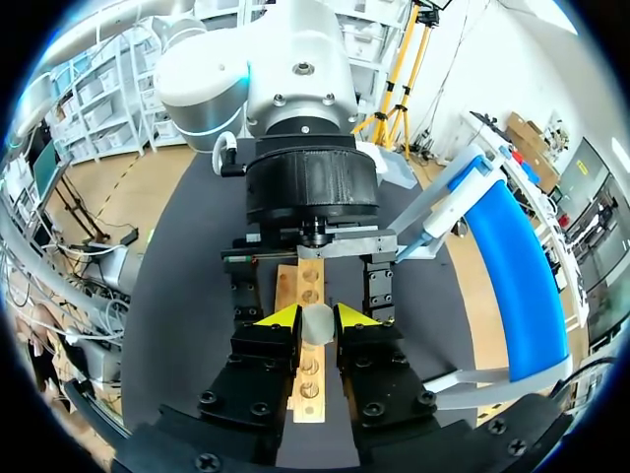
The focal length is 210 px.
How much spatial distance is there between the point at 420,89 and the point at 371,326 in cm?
250.8

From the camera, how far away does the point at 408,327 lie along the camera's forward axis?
0.32 m

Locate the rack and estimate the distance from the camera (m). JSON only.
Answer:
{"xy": [310, 378], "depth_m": 0.192}

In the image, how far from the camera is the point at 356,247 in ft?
0.47

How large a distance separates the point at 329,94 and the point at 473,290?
176.6cm

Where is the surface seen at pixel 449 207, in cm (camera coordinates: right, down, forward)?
(15.0, -2.6, 20.5)

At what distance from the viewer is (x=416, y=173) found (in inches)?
79.32

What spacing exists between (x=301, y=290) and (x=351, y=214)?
197mm

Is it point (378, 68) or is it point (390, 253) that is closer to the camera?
point (390, 253)

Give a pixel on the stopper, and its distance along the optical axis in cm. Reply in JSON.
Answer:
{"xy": [315, 323], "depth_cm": 13.1}

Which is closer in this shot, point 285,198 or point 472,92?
point 285,198

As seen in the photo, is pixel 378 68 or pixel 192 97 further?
pixel 378 68

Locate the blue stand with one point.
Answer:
(512, 260)

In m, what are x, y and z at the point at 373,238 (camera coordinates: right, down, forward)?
(0.038, 0.006, 0.144)

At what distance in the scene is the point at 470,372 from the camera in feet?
0.72

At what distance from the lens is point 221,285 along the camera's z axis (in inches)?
12.88

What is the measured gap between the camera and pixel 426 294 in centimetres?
36.3

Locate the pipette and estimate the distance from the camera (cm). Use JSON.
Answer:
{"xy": [445, 211], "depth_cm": 21.0}

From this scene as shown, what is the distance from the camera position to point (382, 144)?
1.76 meters

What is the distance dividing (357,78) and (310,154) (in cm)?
224.9

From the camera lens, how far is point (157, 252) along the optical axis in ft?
1.10
